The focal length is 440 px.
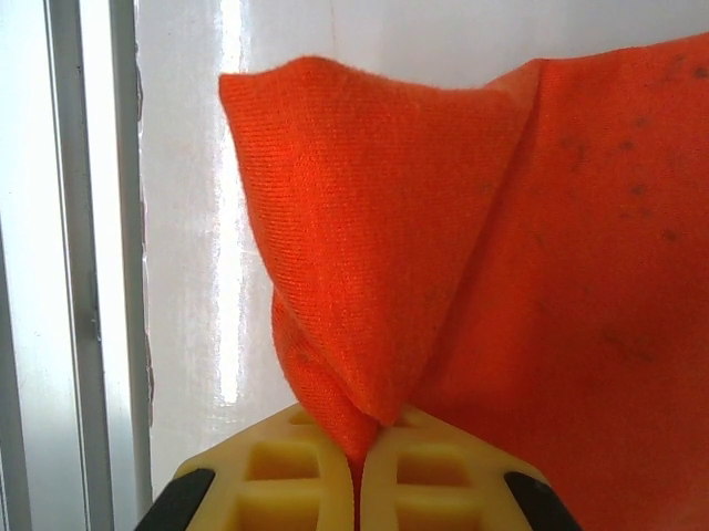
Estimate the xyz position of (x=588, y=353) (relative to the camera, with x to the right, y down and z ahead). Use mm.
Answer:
(61, 23, 111)

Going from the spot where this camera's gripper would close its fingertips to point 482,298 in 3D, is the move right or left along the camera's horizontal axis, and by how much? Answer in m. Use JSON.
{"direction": "right", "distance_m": 0.032}

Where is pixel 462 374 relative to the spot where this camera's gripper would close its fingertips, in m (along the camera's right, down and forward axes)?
(0.027, -0.006, 0.017)

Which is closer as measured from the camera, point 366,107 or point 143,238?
point 366,107

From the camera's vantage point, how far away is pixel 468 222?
7.7 cm

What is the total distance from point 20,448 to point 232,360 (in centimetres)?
8.0

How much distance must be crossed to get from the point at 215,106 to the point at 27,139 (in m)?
0.057

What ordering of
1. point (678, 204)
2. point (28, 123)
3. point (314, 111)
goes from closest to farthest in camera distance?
point (314, 111) < point (678, 204) < point (28, 123)

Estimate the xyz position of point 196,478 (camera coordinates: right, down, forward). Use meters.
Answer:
(-0.022, 0.030, 0.061)

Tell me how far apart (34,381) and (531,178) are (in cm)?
16.0

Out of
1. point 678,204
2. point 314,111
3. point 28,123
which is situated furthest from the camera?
point 28,123

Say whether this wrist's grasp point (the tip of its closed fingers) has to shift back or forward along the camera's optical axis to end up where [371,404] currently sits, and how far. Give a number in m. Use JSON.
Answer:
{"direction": "back", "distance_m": 0.024}

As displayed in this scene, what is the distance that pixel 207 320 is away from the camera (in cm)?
13.2

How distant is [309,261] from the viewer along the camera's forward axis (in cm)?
6.3

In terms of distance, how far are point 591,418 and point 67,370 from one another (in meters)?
0.155

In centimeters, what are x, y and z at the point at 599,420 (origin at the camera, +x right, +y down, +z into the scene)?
(6.4, 4.0, 11.2)

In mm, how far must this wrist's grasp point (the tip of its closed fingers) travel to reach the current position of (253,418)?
56

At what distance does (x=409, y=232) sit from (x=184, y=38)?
9.4 centimetres

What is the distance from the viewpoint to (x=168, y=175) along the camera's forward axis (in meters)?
0.126

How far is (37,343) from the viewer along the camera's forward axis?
0.136m

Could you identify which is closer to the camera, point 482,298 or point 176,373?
point 482,298

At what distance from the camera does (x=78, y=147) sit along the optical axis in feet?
0.410

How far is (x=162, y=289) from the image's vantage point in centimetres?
13.2

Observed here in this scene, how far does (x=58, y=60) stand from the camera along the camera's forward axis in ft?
0.396

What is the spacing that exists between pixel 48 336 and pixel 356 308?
0.395 feet

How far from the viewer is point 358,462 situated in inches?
2.81
